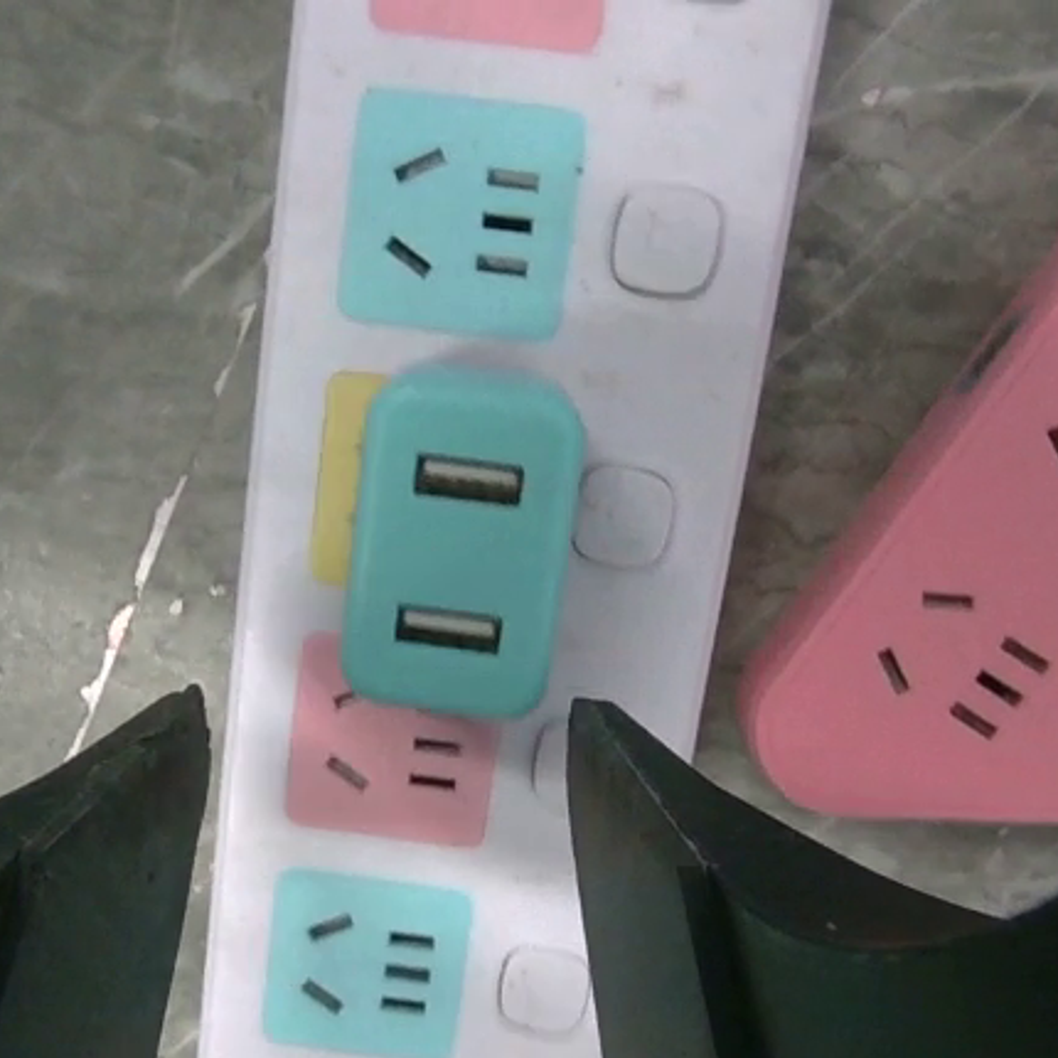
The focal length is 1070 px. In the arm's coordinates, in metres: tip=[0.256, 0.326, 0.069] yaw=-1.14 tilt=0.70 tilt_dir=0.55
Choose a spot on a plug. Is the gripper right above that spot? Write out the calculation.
Plug: at (473, 449)
Where the gripper would land: (430, 634)
Offset right in the picture ≈ 0.013 m
Offset up in the picture ≈ 0.039 m
Picture right, in the arm's axes = (cos(yaw), sin(yaw)) = (cos(-1.14), sin(-1.14)) = (0.418, -0.909)
Picture up, in the arm's axes = (-sin(yaw), cos(yaw)) = (0.909, 0.418)
Move = offset right · picture right + offset up · picture up = 0.013 · (0.418, -0.909) + 0.039 · (0.909, 0.418) = (0.041, 0.004) m
Target = tip + move = (0.256, 0.326) + (0.041, 0.004) = (0.297, 0.330) m
Distance to move = √(0.041² + 0.004²) = 0.041 m
Lined up (within 0.02 m)? 0.041 ≥ 0.02, so no
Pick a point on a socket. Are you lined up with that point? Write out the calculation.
Socket: at (466, 161)
Where the gripper would land: (430, 634)
Offset right in the picture ≈ 0.009 m
Offset up in the picture ≈ 0.079 m
Picture right, in the arm's axes = (cos(yaw), sin(yaw)) = (cos(-1.14), sin(-1.14)) = (0.418, -0.909)
Picture up, in the arm's axes = (-sin(yaw), cos(yaw)) = (0.909, 0.418)
Move = offset right · picture right + offset up · picture up = 0.009 · (0.418, -0.909) + 0.079 · (0.909, 0.418) = (0.076, 0.025) m
Target = tip + move = (0.256, 0.326) + (0.076, 0.025) = (0.332, 0.351) m
Distance to move = √(0.076² + 0.025²) = 0.080 m
Lined up (within 0.02 m)? 0.080 ≥ 0.02, so no
